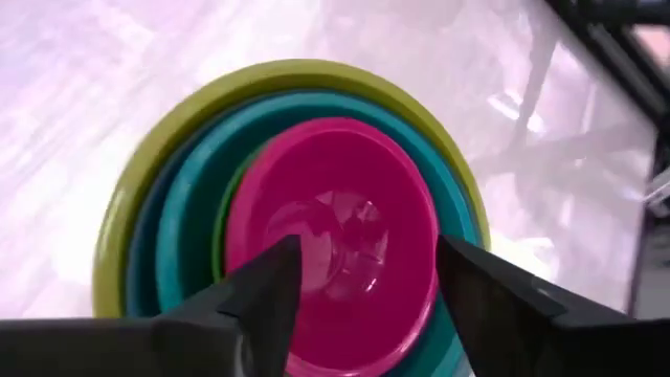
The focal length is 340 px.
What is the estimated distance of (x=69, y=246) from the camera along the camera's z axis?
0.161m

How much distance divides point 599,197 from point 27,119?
0.474 metres

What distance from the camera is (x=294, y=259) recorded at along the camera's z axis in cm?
9.3

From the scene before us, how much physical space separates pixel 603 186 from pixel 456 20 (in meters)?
0.244

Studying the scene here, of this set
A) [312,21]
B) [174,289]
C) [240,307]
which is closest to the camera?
[240,307]

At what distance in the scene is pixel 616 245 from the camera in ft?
1.193

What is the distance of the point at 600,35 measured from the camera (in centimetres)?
38.0

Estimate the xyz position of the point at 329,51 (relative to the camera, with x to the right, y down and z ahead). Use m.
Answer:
(-0.006, -0.098, 0.237)

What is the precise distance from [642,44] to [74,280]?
576mm

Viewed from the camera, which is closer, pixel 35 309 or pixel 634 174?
pixel 35 309

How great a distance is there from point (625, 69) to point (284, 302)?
0.502 meters

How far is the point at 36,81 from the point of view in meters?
0.163

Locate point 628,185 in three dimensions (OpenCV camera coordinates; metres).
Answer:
(0.336, -0.007, 0.388)

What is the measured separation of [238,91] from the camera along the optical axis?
123mm

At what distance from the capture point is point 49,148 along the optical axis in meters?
0.162

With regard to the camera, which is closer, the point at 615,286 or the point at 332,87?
the point at 332,87

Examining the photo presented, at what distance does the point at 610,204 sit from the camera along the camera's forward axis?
367 mm

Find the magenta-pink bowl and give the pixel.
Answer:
(335, 230)
